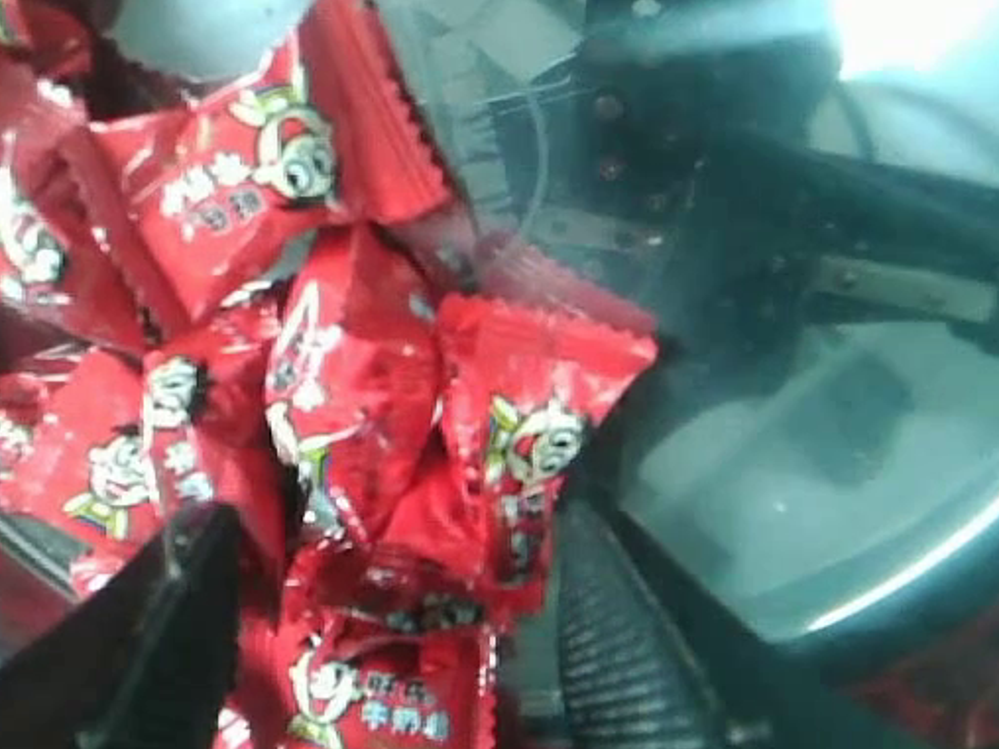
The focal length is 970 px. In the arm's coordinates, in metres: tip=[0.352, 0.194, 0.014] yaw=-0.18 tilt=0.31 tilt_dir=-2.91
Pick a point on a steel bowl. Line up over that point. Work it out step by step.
Steel bowl: at (765, 464)
Spot straight below the gripper: (405, 567)
Error right in the image ≈ 0.042 m
Error up in the image ≈ 0.007 m
Image right, in the arm's axes = (cos(yaw), sin(yaw)) = (cos(-0.18), sin(-0.18)) = (0.984, -0.179)
Image up, in the arm's axes = (-sin(yaw), cos(yaw)) = (0.179, 0.984)
Move = error right × image right + error up × image up = 0.042 × (0.984, -0.179) + 0.007 × (0.179, 0.984) = (0.043, -0.001) m
New position = tip + move = (0.352, 0.194) + (0.043, -0.001) = (0.395, 0.193) m
Length of the move = √(0.043² + (-0.001)²) = 0.043 m
Lined up before moving (within 0.02 m)? 0.043 ≥ 0.02, so no
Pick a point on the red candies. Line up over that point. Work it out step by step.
Red candies: at (315, 374)
Spot straight below the gripper: (405, 567)
Error right in the image ≈ -0.013 m
Error up in the image ≈ 0.023 m
Image right, in the arm's axes = (cos(yaw), sin(yaw)) = (cos(-0.18), sin(-0.18)) = (0.984, -0.179)
Image up, in the arm's axes = (-sin(yaw), cos(yaw)) = (0.179, 0.984)
Move = error right × image right + error up × image up = -0.013 × (0.984, -0.179) + 0.023 × (0.179, 0.984) = (-0.009, 0.025) m
New position = tip + move = (0.352, 0.194) + (-0.009, 0.025) = (0.343, 0.219) m
Length of the move = √((-0.009)² + 0.025²) = 0.027 m
Lined up before moving (within 0.02 m)? 0.027 ≥ 0.02, so no
